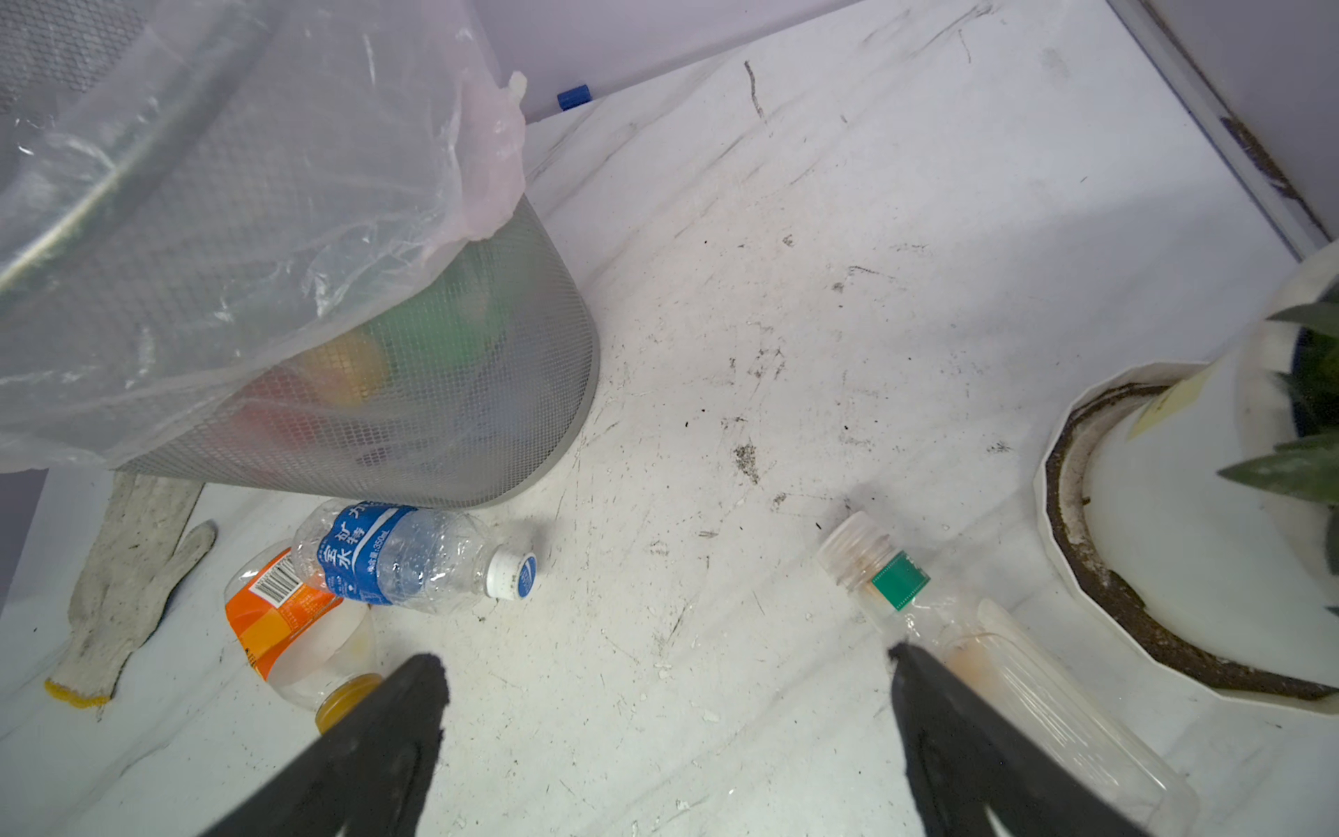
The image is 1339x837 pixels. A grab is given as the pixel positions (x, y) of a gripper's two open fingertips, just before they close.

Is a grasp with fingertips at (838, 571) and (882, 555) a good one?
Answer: No

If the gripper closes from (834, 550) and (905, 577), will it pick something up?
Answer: No

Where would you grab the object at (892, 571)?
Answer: [[825, 601], [902, 531]]

